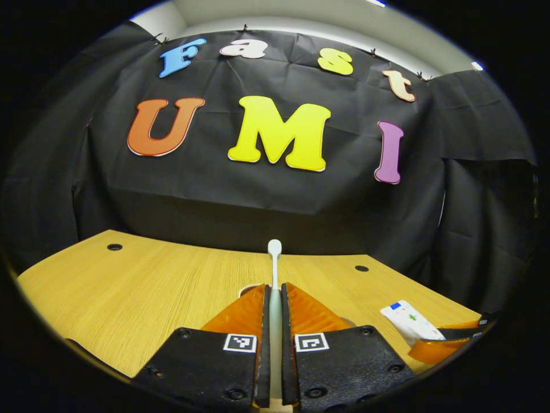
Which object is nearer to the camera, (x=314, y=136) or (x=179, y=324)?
(x=179, y=324)

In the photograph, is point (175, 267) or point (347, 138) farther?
point (347, 138)

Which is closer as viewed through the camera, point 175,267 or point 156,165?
point 175,267

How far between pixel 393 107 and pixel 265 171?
70.1 cm

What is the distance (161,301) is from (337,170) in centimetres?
66.5

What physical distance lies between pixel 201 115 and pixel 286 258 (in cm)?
65.7

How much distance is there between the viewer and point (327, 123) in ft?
1.963

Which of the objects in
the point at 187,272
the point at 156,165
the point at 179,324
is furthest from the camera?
the point at 156,165

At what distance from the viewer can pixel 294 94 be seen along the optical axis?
0.580 meters

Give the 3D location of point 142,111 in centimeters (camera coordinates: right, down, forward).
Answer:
(-52.5, -43.3, 49.1)

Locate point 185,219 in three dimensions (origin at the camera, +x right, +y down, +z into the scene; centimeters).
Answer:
(-29.9, 4.7, 56.2)

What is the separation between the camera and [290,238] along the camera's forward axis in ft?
2.074

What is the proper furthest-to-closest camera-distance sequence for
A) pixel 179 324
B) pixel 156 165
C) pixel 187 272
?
1. pixel 156 165
2. pixel 187 272
3. pixel 179 324

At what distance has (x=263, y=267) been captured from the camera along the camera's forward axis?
52.1 centimetres

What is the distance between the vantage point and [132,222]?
20.79 inches

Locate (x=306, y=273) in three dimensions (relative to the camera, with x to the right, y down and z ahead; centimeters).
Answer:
(9.3, 22.1, 49.8)

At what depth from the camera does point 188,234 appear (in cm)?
57.5

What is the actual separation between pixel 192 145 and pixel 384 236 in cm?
84.3

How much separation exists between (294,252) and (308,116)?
1.869 feet

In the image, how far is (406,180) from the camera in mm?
634

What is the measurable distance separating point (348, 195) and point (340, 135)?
0.258m

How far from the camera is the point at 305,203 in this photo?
0.609 metres

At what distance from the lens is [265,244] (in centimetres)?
62.4
